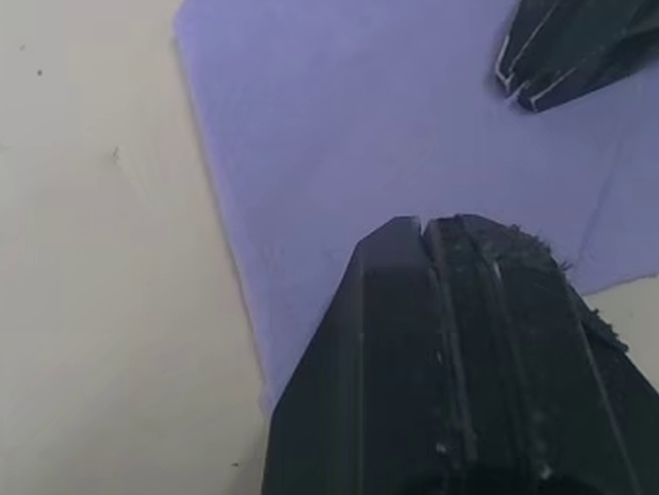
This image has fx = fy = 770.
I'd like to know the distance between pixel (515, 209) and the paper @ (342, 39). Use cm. 3.8 cm
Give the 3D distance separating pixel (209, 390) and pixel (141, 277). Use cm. 1.8 cm
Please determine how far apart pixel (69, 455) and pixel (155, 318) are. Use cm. 1.8 cm
